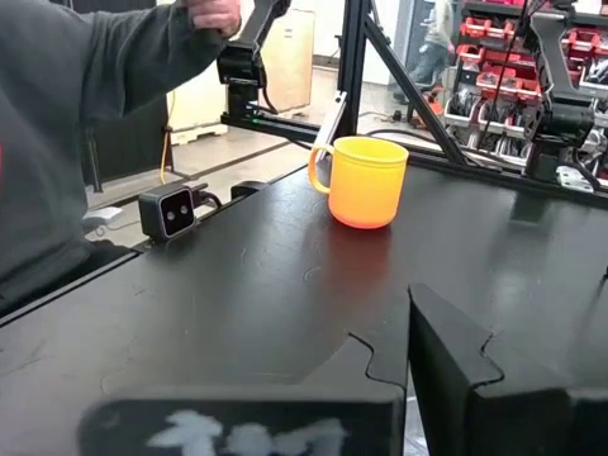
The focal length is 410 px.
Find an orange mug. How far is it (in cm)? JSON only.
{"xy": [370, 158], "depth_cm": 44.7}
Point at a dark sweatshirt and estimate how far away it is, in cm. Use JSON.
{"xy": [61, 69], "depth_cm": 48.0}
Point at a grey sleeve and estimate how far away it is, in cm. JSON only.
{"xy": [151, 52], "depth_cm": 54.3}
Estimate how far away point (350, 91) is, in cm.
75.3
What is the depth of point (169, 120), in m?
2.64
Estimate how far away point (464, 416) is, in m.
0.07
